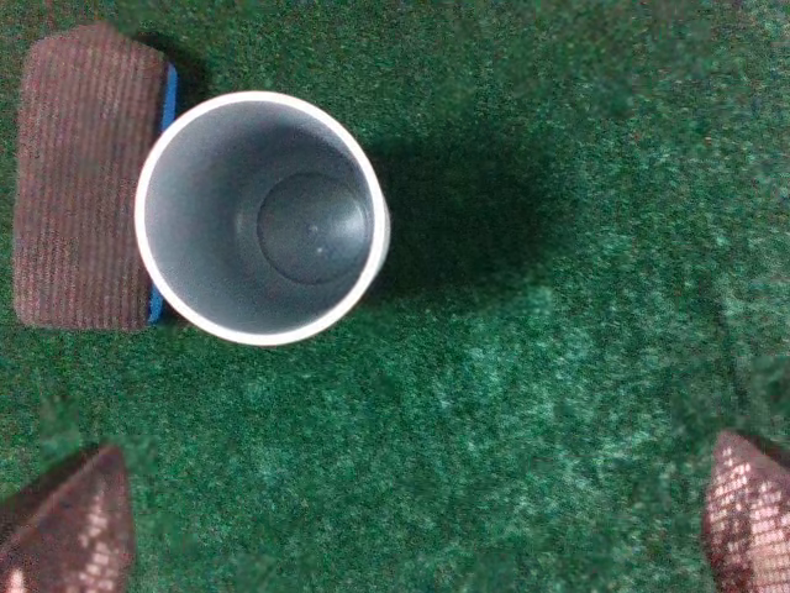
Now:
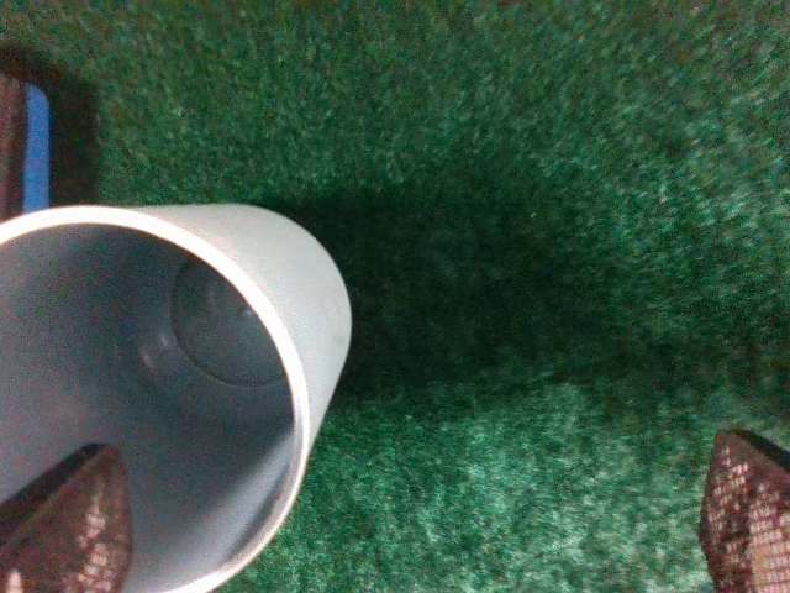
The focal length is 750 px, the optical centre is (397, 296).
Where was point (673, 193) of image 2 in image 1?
[618, 146]
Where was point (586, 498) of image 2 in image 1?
[557, 373]
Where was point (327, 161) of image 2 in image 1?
[373, 119]
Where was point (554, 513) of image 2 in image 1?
[534, 384]
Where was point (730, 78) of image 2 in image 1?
[658, 64]
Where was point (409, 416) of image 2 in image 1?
[428, 310]
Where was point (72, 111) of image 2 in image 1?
[191, 81]
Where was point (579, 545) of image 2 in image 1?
[552, 409]
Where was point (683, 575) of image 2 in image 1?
[630, 433]
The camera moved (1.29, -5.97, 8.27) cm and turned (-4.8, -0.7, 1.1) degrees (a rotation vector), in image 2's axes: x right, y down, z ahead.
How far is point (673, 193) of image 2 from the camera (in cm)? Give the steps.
In image 1: (618, 146)
Lens distortion: small
With the camera's turn undone = (618, 146) rotated by (4.8, 0.7, -1.1) degrees = (629, 74)
Disparity in y = 74 - 193 = -119 px
Pixels from centre = 74 - 296 = -222 px
Depth = (focal length * move down - pixels from centre * move ahead) / disparity = (750 * (-5.97) - (-222) * 8.27) / (-119) = (-4477.5 - (-1835.94)) / (-119) = -2641.56 / (-119) = 22.2 cm
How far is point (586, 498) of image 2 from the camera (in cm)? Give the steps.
In image 1: (557, 373)
Lens distortion: small
With the camera's turn undone = (557, 373) rotated by (4.8, 0.7, -1.1) degrees = (567, 307)
Disparity in y = 307 - 498 = -191 px
Pixels from centre = 307 - 296 = 11 px
Depth = (focal length * move down - pixels from centre * move ahead) / disparity = (750 * (-5.97) - 11 * 8.27) / (-191) = (-4477.5 - 90.97) / (-191) = -4568.47 / (-191) = 23.9 cm
